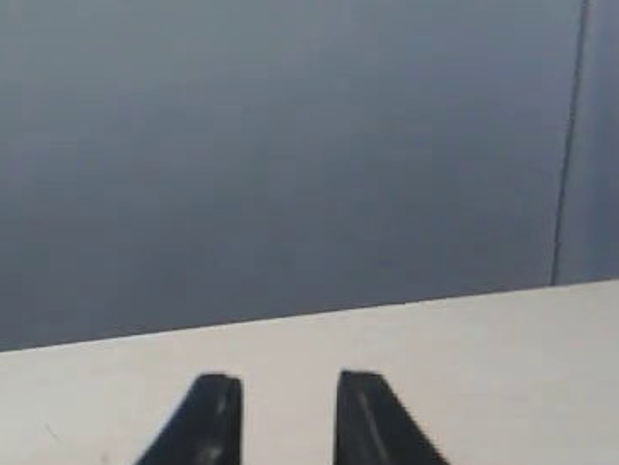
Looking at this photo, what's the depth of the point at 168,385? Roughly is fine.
62 cm.
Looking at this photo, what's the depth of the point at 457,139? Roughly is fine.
85 cm.
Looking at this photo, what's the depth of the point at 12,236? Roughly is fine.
84 cm.
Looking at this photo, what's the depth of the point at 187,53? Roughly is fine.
79 cm.
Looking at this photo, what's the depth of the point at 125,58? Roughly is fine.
79 cm.
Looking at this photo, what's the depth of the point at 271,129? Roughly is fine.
83 cm.
